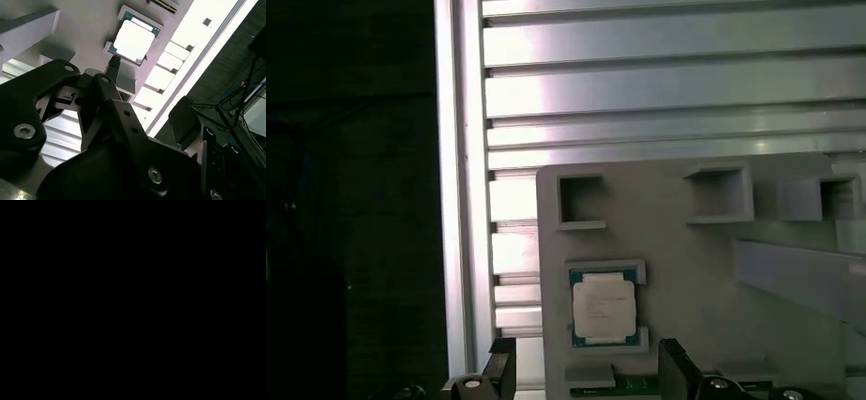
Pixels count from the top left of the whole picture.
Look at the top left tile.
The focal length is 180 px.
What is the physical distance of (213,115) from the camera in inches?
51.86

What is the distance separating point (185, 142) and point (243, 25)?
1.163 metres

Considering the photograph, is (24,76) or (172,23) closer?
(24,76)

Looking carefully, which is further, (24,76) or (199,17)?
(199,17)

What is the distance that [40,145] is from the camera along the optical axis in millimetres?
62

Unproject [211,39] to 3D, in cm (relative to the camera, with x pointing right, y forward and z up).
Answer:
(10.8, 25.0, 8.4)

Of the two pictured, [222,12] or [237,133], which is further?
[237,133]

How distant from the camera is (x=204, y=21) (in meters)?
0.238

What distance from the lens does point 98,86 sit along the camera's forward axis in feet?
0.338

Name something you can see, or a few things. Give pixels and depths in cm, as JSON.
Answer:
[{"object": "cpu", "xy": [134, 38], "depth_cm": 22.9}]

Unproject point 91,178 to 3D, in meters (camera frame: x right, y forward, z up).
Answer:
(-0.014, 0.061, -0.026)

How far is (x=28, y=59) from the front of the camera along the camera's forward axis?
10.29 inches

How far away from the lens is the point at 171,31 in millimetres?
237

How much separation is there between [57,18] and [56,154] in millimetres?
273

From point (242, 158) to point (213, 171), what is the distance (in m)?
0.034

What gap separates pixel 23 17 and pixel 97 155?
0.162 m

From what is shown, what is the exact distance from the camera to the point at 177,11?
0.224m

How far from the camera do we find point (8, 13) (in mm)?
230
